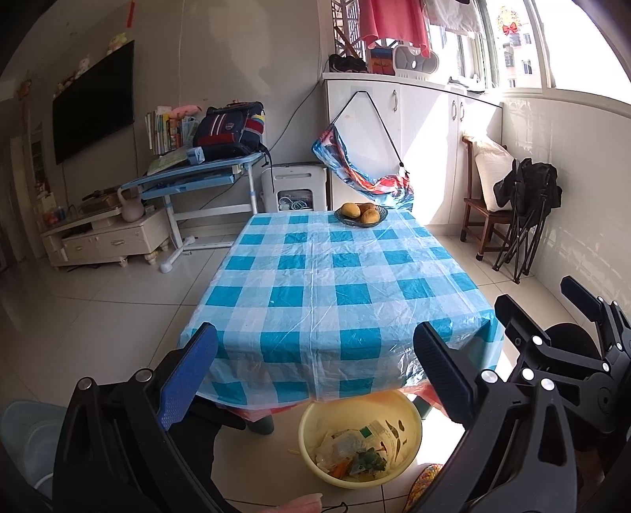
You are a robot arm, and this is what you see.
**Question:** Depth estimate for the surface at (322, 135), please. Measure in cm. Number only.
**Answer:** 114.9

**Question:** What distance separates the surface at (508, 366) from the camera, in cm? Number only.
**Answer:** 59.6

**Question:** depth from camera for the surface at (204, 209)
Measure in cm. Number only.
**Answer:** 139.8

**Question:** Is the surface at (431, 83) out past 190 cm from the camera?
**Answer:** No

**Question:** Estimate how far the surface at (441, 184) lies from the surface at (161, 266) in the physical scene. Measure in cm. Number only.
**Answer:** 180.1

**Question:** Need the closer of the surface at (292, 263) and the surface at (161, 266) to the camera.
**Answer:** surface at (292, 263)

